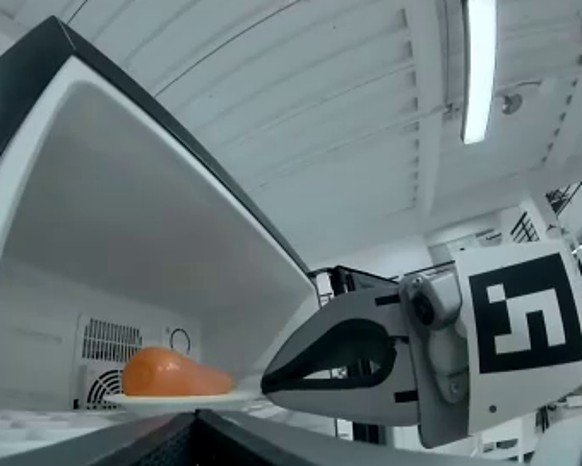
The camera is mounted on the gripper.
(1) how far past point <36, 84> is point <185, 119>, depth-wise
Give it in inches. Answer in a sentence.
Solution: Point <185, 119> sits 63.8 inches further back.
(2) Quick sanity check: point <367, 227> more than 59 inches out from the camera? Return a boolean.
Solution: True
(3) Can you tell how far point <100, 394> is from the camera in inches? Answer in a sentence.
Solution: Its depth is about 7.2 inches.
